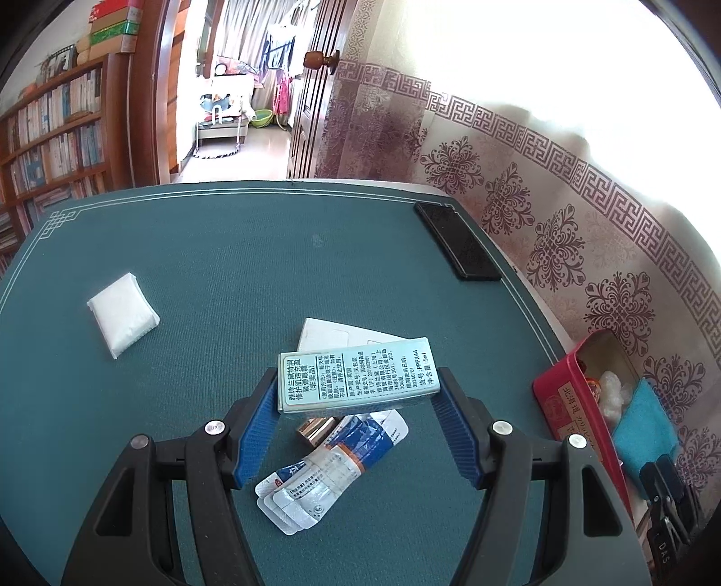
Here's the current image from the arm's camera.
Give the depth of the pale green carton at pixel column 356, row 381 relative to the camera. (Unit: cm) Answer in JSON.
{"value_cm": 10.2}

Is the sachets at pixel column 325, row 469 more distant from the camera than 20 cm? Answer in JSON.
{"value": false}

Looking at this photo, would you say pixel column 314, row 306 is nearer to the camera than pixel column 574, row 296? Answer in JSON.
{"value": true}

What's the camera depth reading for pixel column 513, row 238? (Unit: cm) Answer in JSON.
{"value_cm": 41.6}

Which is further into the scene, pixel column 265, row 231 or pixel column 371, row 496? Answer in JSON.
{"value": "pixel column 265, row 231"}

